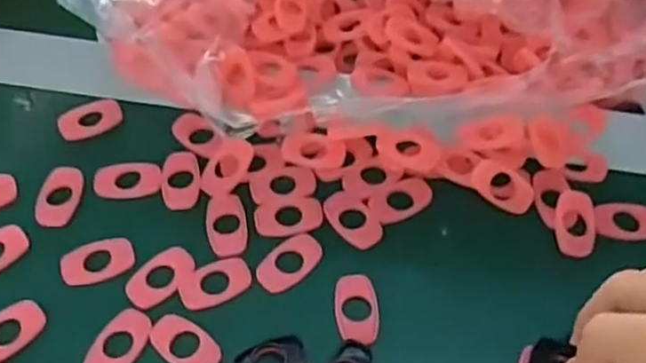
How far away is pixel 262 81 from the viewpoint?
1.251 ft

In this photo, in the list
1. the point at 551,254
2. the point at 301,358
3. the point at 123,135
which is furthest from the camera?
the point at 123,135

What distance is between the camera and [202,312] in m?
0.311

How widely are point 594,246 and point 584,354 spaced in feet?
0.266

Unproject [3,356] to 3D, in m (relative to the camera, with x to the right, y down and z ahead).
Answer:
(-0.136, 0.075, 0.302)

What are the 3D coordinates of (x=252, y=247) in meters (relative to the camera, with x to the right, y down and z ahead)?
(-0.033, 0.031, 0.330)

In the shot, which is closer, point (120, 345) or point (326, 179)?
point (120, 345)

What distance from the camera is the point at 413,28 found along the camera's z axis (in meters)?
0.404

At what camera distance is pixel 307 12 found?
41.3 centimetres

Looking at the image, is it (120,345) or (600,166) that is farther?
(600,166)

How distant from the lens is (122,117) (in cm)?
38.0

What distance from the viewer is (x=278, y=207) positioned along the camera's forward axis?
34.2 cm

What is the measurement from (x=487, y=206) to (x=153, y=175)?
0.166 metres

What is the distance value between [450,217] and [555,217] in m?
0.050

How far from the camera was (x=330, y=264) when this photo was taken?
32.4cm

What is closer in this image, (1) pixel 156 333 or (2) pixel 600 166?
(1) pixel 156 333

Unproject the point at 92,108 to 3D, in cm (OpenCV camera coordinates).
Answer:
(-12.1, -3.8, 37.6)

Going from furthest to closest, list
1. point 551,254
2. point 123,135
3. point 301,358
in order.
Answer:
1. point 123,135
2. point 551,254
3. point 301,358

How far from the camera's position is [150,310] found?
312mm

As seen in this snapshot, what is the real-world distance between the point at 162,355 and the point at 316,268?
0.078 meters

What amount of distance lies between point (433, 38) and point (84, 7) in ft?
0.618

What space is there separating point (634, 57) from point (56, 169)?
0.314m

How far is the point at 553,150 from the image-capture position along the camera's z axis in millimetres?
355
